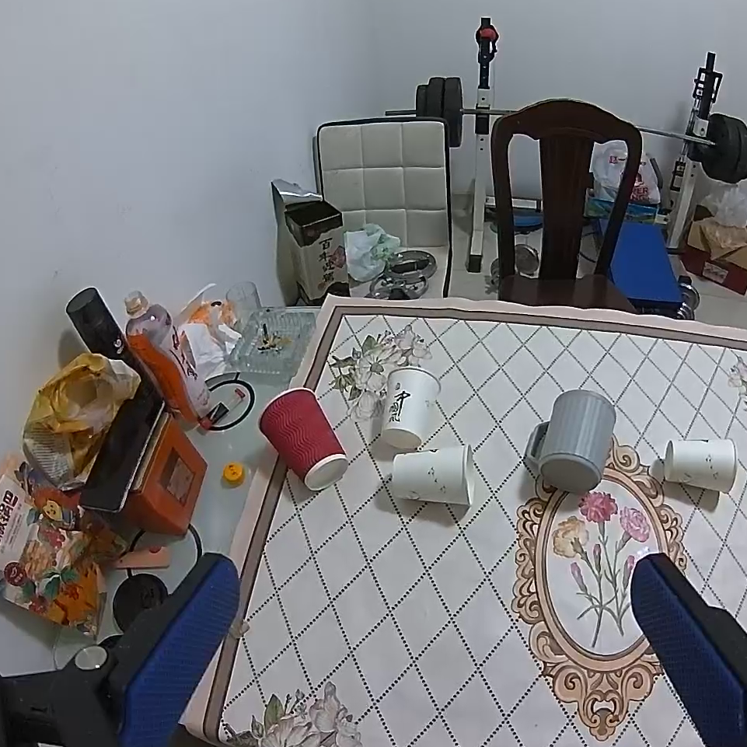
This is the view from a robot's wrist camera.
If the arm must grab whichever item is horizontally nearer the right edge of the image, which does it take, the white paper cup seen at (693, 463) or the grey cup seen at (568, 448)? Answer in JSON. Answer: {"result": "the white paper cup"}
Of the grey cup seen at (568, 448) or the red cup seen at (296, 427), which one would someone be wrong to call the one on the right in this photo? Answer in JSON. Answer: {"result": "the red cup"}
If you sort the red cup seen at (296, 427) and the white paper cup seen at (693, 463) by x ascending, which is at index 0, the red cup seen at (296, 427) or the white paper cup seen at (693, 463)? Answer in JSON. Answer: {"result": "the red cup"}
